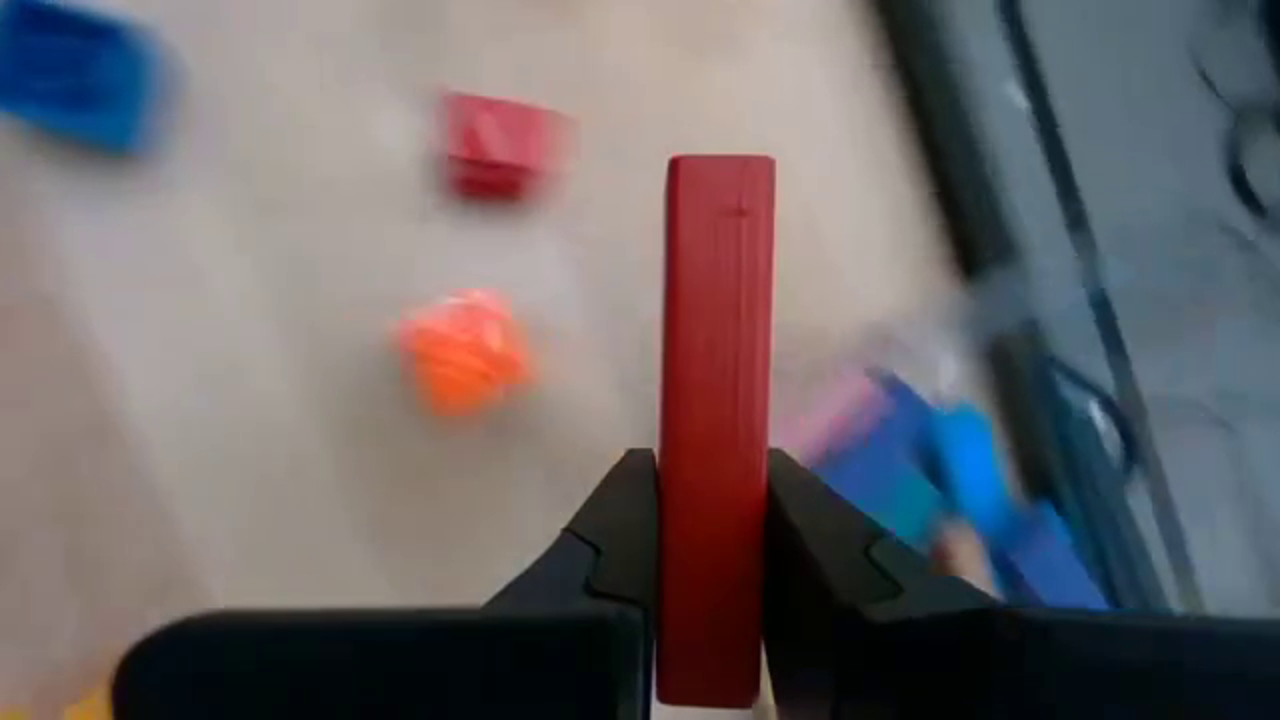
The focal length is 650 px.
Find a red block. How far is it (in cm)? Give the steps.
Location: (501, 131)
Opposite edges: (446, 142), (551, 158)
Apparent size = sqrt((551 - 446)**2 + (158 - 142)**2) = 106 px
Physical size ~ 3.0 cm
Distance from the camera = focal length * physical size / apparent size = 650 * 3.0 / 106 = 18.4 cm
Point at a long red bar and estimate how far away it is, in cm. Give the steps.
Location: (717, 311)
Opposite edges: (661, 429), (767, 432)
Apparent size = sqrt((767 - 661)**2 + (432 - 429)**2) = 106 px
Physical size ~ 1.4 cm
Distance from the camera = focal length * physical size / apparent size = 650 * 1.4 / 106 = 8.6 cm
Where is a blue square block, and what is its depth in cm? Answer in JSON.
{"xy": [77, 59], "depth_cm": 16.8}
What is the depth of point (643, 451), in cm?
10.5
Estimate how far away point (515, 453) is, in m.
0.218
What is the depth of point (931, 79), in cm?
25.5
